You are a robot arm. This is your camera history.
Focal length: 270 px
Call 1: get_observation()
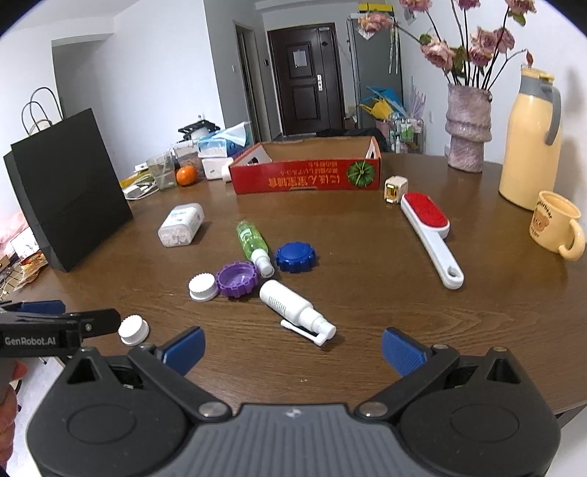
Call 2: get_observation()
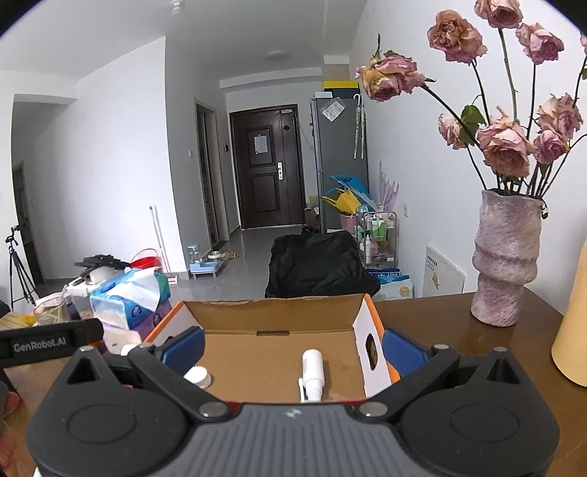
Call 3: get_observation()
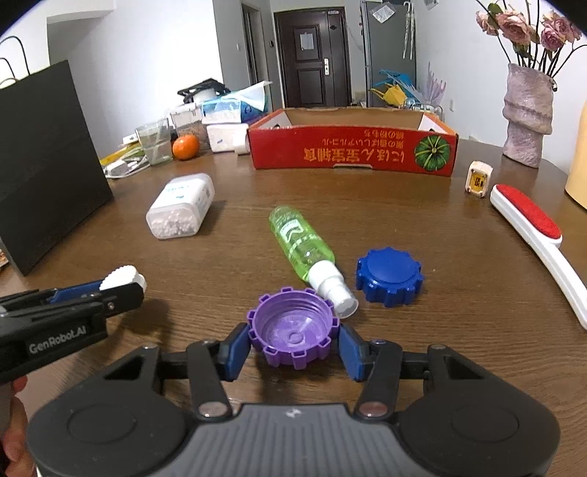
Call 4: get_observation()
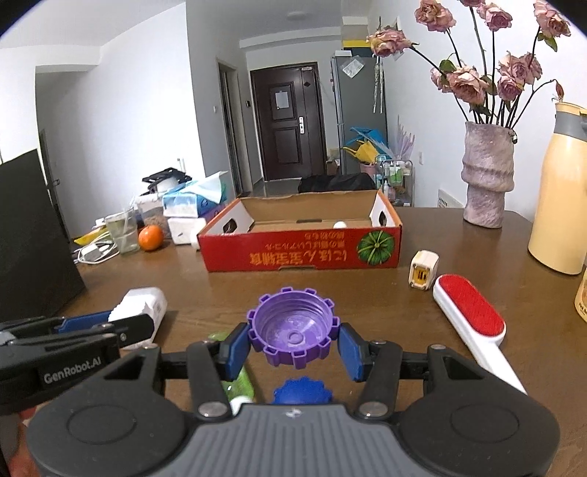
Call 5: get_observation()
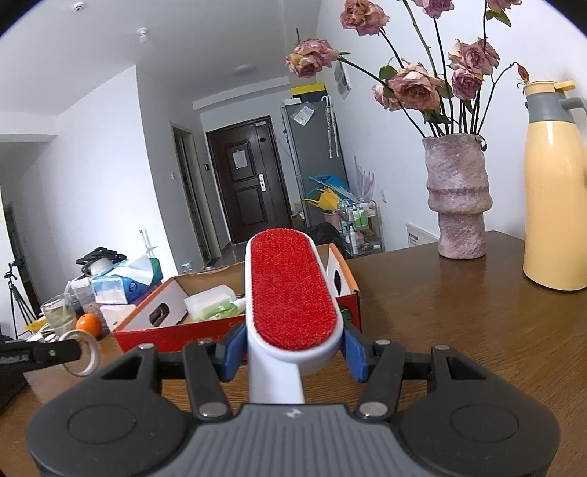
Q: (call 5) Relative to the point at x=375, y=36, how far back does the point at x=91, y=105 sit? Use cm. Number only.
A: 107.0
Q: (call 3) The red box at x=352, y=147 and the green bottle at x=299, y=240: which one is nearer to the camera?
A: green bottle
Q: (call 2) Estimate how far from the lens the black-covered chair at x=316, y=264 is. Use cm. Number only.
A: 152.0
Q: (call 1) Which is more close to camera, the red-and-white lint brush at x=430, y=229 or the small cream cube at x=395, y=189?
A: red-and-white lint brush
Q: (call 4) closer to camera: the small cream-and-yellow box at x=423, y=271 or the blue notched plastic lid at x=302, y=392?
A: blue notched plastic lid
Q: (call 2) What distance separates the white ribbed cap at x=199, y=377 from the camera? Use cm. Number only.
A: 35.0
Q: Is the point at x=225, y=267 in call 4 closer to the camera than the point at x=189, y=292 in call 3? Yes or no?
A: no
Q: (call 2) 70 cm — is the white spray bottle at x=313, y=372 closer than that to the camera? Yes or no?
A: yes
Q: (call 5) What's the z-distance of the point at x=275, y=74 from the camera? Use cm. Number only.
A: 357.8
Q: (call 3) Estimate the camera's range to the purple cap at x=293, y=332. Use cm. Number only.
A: 15.0
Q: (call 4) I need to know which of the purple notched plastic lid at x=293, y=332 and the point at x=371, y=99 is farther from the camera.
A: point at x=371, y=99
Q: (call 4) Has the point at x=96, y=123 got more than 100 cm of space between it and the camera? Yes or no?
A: yes
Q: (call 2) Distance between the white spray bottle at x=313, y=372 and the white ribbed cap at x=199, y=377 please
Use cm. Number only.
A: 16.3
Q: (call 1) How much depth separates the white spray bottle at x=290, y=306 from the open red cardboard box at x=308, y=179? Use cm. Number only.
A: 28.0
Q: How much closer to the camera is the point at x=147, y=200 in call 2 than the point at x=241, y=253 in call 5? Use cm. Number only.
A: 156.2
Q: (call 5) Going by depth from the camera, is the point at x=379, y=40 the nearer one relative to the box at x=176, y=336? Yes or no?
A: no
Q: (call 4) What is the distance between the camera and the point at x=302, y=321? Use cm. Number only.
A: 15.6
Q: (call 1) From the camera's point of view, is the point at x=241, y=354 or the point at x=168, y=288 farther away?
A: point at x=168, y=288
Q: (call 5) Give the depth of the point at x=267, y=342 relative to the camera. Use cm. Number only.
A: 11.9
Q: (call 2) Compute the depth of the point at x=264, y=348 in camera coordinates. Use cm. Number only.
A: 43.8
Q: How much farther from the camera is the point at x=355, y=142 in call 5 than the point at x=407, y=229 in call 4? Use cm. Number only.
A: 165.0
